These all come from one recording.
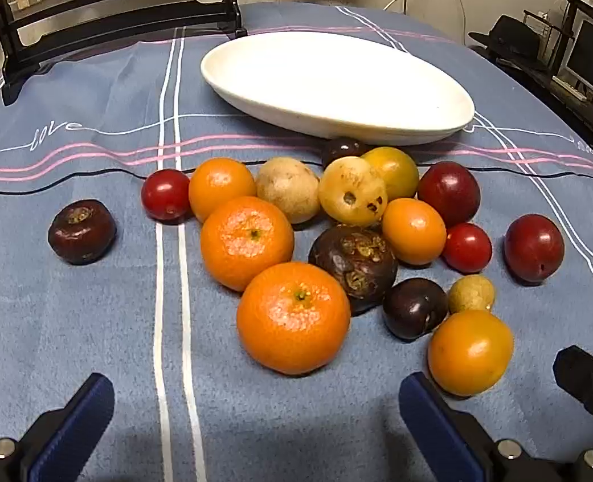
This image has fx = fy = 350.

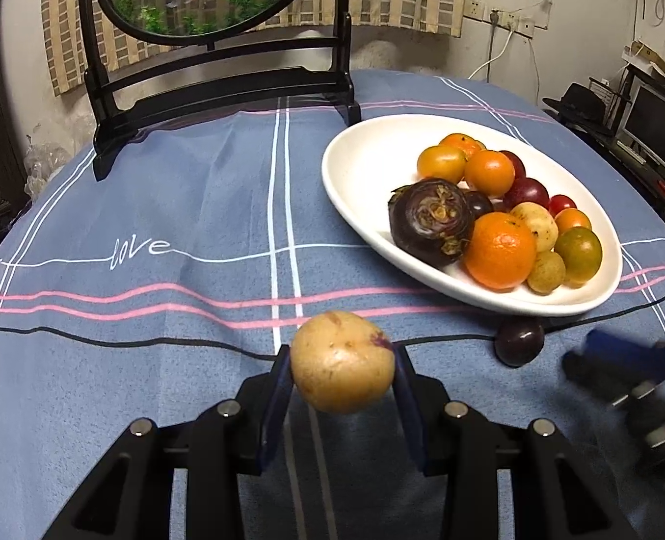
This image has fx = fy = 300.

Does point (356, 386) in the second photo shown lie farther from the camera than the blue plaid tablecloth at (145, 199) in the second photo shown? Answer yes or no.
no

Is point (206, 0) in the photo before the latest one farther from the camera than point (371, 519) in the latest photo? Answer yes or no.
yes

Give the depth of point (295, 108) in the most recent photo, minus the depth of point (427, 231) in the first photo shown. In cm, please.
20.4cm

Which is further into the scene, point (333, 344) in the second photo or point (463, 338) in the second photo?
point (463, 338) in the second photo

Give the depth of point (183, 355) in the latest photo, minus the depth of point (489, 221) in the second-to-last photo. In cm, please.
-8.4cm

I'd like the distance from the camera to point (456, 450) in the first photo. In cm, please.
6.8cm

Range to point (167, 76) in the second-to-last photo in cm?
33.7cm

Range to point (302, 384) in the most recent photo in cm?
10.1cm

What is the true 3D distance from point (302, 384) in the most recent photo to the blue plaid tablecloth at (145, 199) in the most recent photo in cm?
23.6cm

